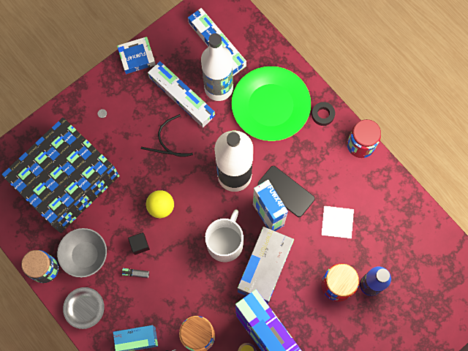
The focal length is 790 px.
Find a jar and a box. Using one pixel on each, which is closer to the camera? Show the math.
Jar: pixel (39, 266), depth ≈ 186.9 cm
Box: pixel (208, 28), depth ≈ 209.1 cm
Comparison: 186.9 < 209.1
Closer to the camera: jar
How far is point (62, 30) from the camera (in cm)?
294.8
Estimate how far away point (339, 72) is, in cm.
289.5
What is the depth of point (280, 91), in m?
2.079
